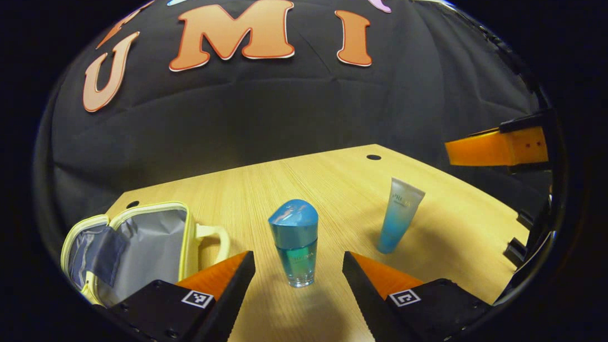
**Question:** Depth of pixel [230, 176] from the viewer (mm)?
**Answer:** Roughly 550 millimetres.

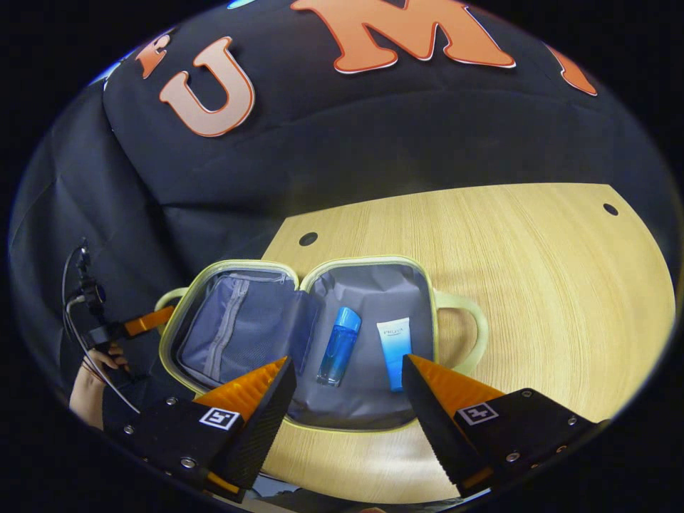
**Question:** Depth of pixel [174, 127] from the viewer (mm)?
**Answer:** Roughly 393 millimetres.

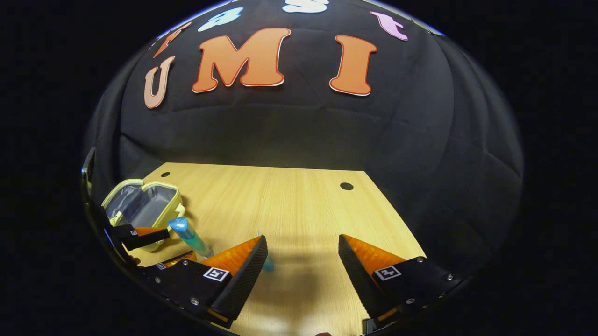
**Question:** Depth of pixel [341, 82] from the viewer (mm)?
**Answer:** Roughly 429 millimetres.

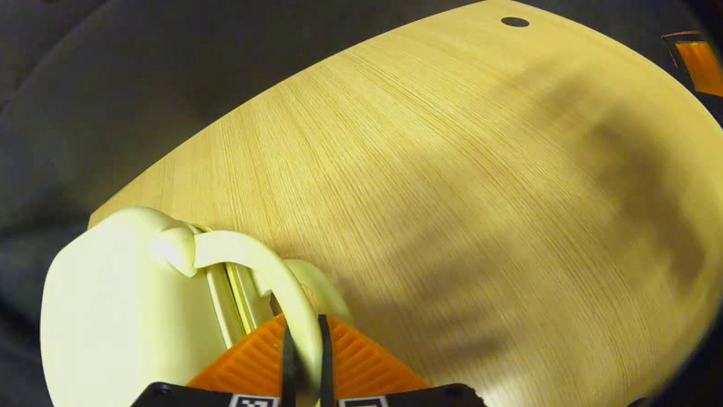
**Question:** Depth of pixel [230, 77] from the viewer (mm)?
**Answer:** Roughly 398 millimetres.

